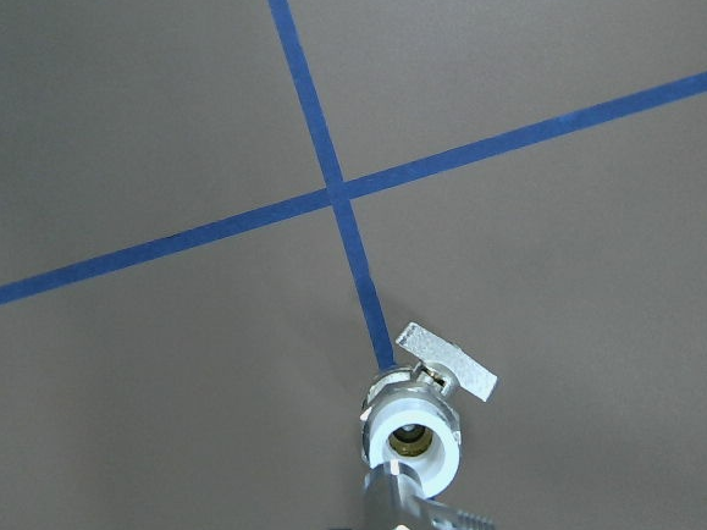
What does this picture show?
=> It shows a metal valve-like fitting with a white ring and a small flat handle, sitting on a grey surface marked with crossing blue lines.
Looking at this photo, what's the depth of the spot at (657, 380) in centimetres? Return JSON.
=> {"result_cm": 29.7}
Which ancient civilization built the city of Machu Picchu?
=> The Inca
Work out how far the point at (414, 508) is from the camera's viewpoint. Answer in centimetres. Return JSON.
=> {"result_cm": 16.8}
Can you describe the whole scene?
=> A plain grey surface is crossed by two blue lines that meet above the middle of the view. Near the bottom, a metal fitting with a white ring-shaped opening and a flat silver handle sits at the end of one line. Part of a shiny metallic object, probably the gripper, reaches in from the bottom edge.
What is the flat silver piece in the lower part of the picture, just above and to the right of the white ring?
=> It looks like the small handle of a valve.
